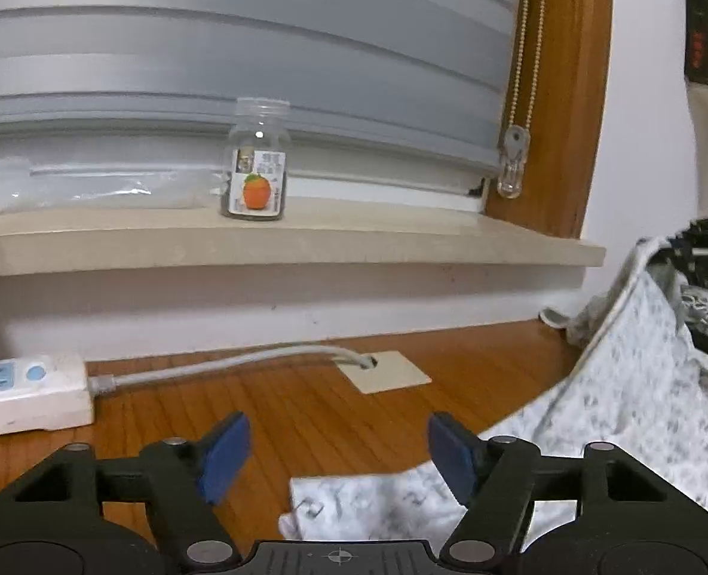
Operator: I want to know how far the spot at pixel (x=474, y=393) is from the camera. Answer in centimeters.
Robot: Approximately 35.5 centimeters
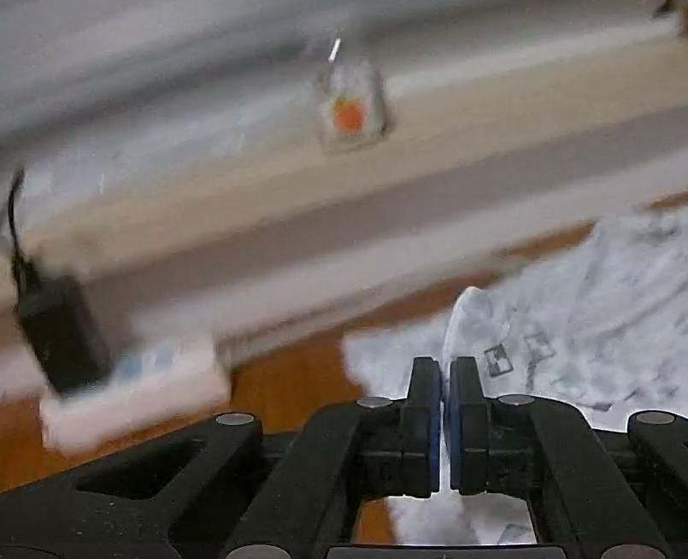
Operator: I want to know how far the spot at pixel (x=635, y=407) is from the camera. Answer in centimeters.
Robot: Approximately 29.0 centimeters
